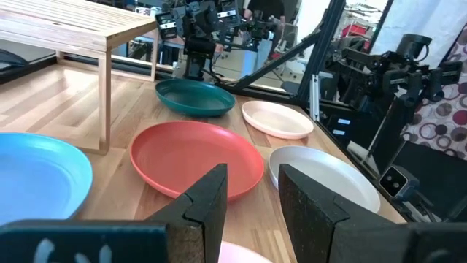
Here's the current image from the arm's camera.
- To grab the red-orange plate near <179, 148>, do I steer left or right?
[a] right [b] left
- b
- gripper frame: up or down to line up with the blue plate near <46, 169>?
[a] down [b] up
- a
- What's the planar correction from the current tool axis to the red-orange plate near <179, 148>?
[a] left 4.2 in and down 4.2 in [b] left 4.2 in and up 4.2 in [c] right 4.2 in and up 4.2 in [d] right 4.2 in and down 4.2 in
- a
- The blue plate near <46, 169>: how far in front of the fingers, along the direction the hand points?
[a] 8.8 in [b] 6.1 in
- b
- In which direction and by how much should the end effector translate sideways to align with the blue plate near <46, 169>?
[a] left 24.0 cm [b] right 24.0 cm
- a
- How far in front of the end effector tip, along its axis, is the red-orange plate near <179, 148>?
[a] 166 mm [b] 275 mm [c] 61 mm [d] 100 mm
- b
